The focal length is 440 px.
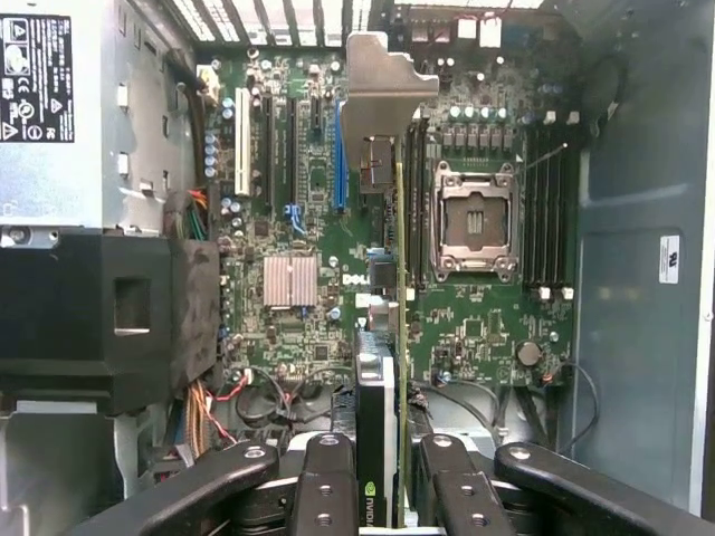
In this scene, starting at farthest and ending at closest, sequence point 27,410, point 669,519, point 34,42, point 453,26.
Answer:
1. point 453,26
2. point 27,410
3. point 34,42
4. point 669,519

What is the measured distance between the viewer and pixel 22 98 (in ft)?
0.73

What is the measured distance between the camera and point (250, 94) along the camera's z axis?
36.5 centimetres

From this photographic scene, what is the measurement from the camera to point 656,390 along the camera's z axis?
0.917 feet

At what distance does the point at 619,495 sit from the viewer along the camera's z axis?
0.08 m

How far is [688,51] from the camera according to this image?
10.13 inches

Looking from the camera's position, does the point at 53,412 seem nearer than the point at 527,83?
Yes

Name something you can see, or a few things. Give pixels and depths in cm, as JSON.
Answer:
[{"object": "motherboard", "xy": [480, 318], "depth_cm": 38.4}]

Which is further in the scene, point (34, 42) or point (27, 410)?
point (27, 410)

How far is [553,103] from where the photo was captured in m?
0.38

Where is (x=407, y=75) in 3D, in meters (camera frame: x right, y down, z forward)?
(0.014, -0.054, 0.119)

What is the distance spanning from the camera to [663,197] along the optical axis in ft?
0.92

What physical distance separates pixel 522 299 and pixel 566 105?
17.1cm

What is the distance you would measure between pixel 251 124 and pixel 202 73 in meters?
0.05

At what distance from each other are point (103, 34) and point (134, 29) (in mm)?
40

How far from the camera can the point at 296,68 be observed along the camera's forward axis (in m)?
0.37

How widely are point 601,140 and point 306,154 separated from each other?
9.49 inches

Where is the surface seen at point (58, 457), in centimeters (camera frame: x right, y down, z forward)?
(-19.5, 12.1, 28.5)
